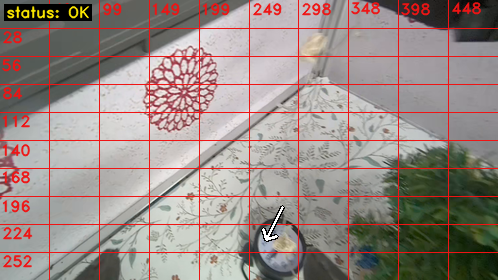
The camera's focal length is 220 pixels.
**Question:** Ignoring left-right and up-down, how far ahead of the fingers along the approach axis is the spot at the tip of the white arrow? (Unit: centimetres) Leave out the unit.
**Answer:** 20.0

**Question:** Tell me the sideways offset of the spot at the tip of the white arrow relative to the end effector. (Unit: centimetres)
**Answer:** right: 8.4

